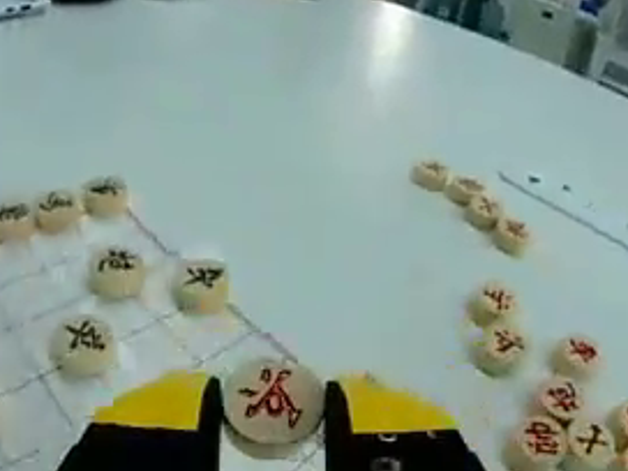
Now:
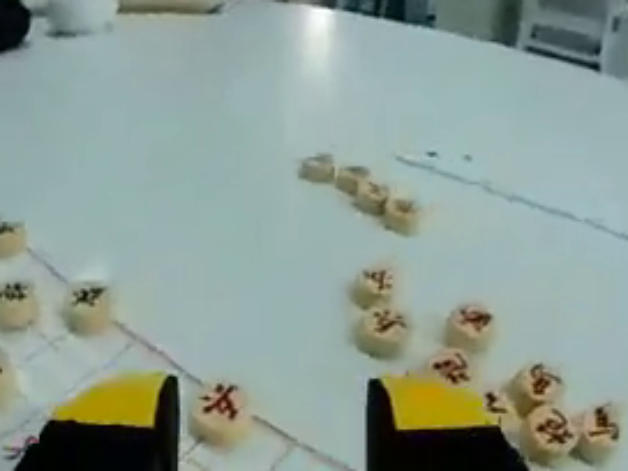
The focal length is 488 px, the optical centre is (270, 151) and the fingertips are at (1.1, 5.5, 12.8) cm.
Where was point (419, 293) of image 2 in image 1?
[533, 317]
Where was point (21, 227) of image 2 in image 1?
[123, 188]
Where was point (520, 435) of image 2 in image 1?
[613, 469]
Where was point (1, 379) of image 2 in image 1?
[103, 356]
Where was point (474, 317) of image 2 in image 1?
[582, 349]
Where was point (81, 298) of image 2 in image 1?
[198, 278]
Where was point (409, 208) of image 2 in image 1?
[520, 231]
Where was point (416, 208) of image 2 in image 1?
[526, 232]
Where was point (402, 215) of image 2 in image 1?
[513, 237]
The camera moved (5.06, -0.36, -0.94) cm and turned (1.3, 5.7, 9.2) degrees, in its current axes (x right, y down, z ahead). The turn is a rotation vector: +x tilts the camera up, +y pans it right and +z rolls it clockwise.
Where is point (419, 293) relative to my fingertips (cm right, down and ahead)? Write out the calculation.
In image 1: (533, 317)
Lens distortion: too large to triangulate
Estimated depth ≈ 25.7 cm
Right of the camera ≈ 8.3 cm
Down from the camera ≈ 8.0 cm
Offset = (right, down, depth) − fingertips = (8.3, 8.0, 25.7) − (1.1, 5.5, 12.8) = (7.2, 2.5, 12.9) cm
Would closing now pinch that exact spot? no
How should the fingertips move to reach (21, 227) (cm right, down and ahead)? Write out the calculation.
In image 1: (123, 188)
Lens distortion: too large to triangulate
Estimated depth ≈ 27.8 cm
Right of the camera ≈ -15.8 cm
Down from the camera ≈ 4.8 cm
Offset = (right, down, depth) − fingertips = (-15.8, 4.8, 27.8) − (1.1, 5.5, 12.8) = (-16.9, -0.7, 15.0) cm
Would closing now pinch that exact spot? no
